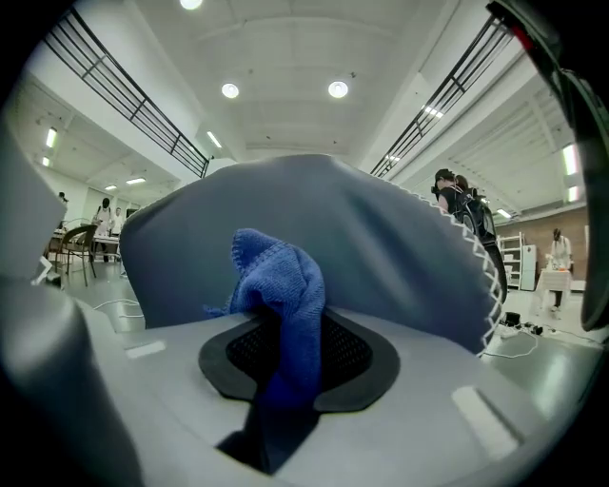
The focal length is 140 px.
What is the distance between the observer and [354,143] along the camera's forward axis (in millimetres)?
5638

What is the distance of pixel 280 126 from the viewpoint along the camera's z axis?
5.246 metres

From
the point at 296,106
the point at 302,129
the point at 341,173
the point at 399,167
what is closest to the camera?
the point at 341,173

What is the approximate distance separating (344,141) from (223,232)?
741.5 cm

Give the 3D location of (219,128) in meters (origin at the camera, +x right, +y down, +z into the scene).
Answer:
(-3.565, -4.694, 4.697)

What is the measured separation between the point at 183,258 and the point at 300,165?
0.203 m

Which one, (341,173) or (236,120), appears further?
(236,120)

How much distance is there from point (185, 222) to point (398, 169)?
3685 millimetres

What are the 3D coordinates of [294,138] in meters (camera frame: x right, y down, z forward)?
(-0.417, -4.706, 5.897)

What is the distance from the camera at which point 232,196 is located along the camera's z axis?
184 millimetres

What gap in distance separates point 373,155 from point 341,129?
1.740m

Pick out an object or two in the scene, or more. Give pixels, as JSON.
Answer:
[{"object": "cloth", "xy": [280, 285]}]

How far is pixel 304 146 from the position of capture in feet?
21.047

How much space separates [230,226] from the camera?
16.3 cm

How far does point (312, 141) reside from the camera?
236.15 inches

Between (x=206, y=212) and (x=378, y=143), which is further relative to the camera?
(x=378, y=143)

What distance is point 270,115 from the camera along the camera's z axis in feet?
15.194

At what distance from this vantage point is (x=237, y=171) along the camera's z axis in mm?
214
